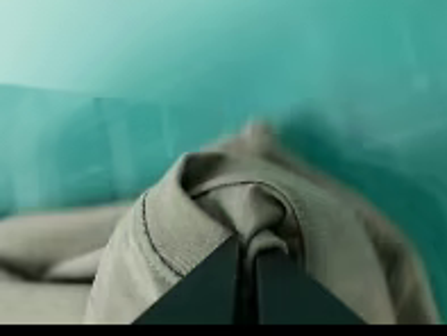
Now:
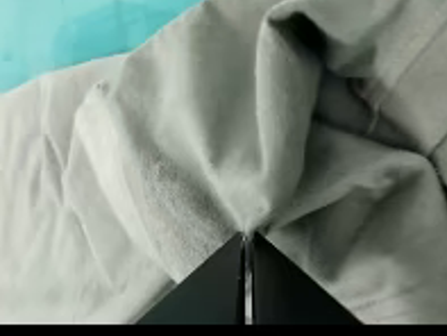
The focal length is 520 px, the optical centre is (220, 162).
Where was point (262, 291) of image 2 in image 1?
on the gripper
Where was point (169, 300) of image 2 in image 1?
on the gripper
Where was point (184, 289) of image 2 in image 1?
on the gripper
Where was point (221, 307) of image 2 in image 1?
on the gripper
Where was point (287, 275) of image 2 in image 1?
on the gripper
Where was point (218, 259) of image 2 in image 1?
on the gripper
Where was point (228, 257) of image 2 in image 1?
on the gripper
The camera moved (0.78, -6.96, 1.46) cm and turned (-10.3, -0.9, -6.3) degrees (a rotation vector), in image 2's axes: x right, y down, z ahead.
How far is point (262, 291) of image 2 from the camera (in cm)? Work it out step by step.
In image 1: it moves with the camera, so can't triangulate
Depth: about 12.4 cm
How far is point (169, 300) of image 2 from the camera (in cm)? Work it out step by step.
In image 1: it moves with the camera, so can't triangulate
Depth: about 11.5 cm
